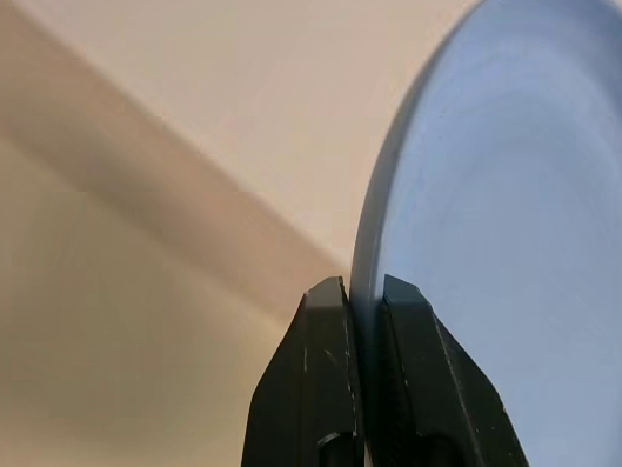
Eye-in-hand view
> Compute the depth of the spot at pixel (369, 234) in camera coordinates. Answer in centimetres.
Depth: 9cm.
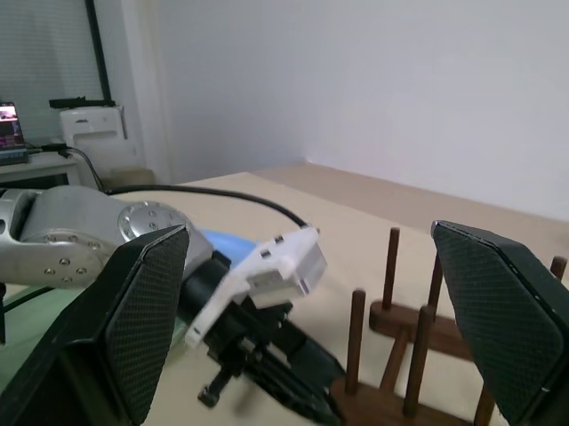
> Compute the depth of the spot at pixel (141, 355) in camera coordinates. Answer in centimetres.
Depth: 7cm.
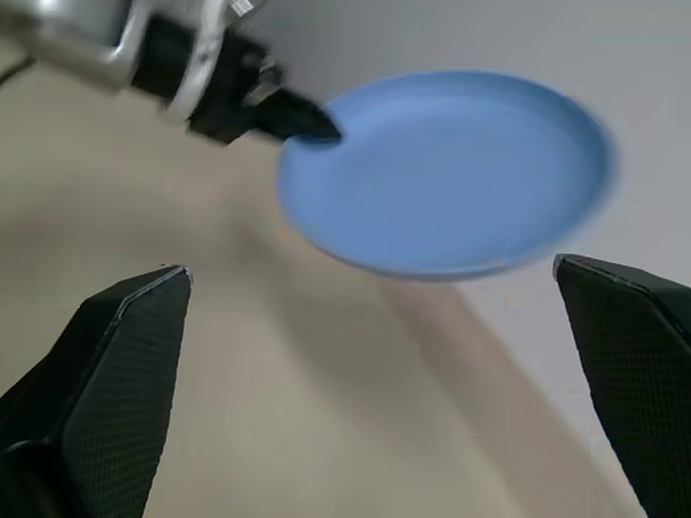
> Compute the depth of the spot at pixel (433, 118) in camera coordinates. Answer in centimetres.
Depth: 39cm.
